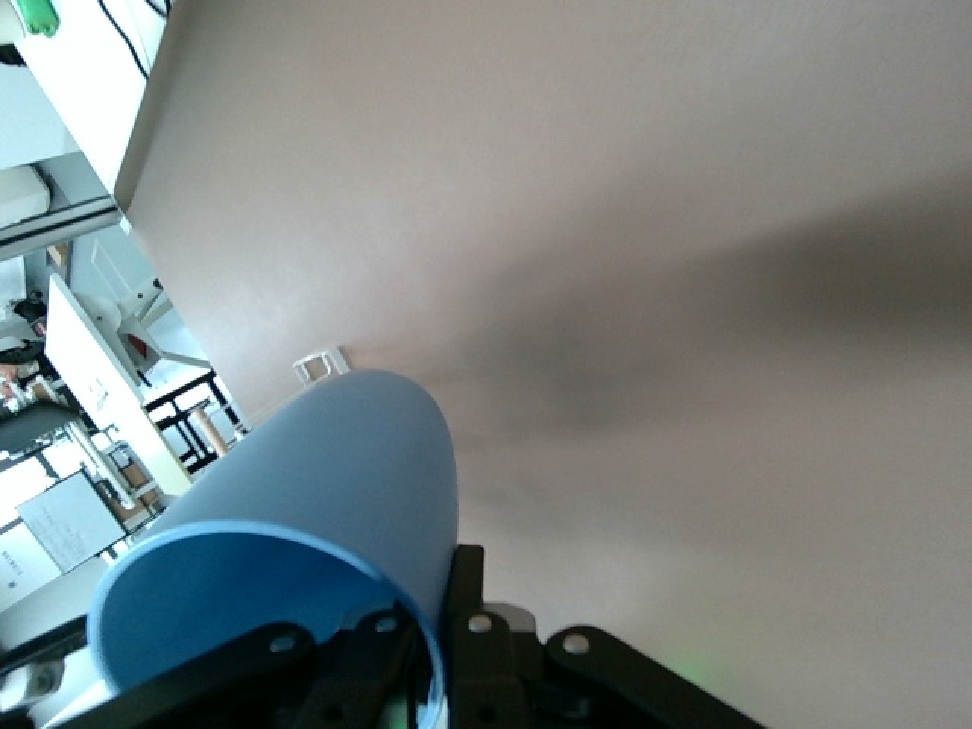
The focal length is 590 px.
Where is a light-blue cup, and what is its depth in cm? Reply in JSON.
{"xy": [322, 524], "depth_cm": 11.2}
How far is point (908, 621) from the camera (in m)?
0.41
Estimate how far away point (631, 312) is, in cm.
43.5
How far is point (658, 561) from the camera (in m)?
0.56
